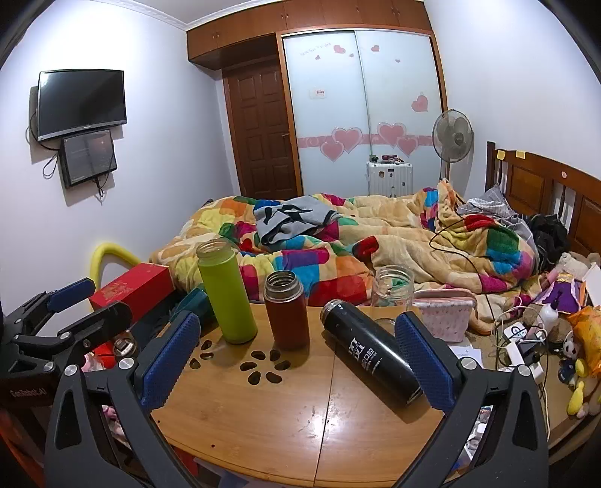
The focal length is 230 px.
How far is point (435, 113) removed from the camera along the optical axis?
5.460ft

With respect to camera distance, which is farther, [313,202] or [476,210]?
[313,202]

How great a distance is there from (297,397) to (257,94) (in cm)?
305.6

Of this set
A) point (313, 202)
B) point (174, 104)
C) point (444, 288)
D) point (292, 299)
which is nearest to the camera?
point (292, 299)

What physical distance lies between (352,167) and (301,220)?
147.3cm

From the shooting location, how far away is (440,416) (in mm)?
205

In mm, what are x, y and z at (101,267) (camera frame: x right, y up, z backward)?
(-1195, -114, -1066)

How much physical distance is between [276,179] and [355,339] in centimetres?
279.2

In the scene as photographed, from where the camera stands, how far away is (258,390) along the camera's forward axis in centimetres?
29.6

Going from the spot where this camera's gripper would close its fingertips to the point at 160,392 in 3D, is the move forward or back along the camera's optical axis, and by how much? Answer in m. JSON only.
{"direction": "back", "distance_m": 0.062}

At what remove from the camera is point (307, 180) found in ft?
7.444

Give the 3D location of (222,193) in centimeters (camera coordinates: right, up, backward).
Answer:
(-89.5, 68.5, -271.3)

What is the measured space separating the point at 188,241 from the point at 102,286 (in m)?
0.849

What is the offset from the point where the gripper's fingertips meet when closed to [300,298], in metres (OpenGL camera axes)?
(0.007, -0.034, -0.200)

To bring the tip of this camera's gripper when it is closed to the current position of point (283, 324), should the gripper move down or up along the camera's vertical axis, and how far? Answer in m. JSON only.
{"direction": "down", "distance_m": 0.077}

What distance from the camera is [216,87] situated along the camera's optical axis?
238.3 centimetres

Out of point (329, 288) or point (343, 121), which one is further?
point (343, 121)

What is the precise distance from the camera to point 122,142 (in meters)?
1.180

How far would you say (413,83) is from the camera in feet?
5.169

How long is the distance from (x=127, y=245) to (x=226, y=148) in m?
1.969

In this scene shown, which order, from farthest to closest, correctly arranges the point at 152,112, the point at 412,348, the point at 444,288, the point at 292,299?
the point at 152,112
the point at 444,288
the point at 292,299
the point at 412,348

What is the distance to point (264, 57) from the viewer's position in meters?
2.150

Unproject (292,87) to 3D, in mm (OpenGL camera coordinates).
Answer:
(-27, 1568, -1851)

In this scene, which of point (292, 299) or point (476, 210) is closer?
point (292, 299)

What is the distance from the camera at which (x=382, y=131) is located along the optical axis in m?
1.891

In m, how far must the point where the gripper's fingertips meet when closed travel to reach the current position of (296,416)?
0.223

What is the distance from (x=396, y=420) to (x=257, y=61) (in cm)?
331.1
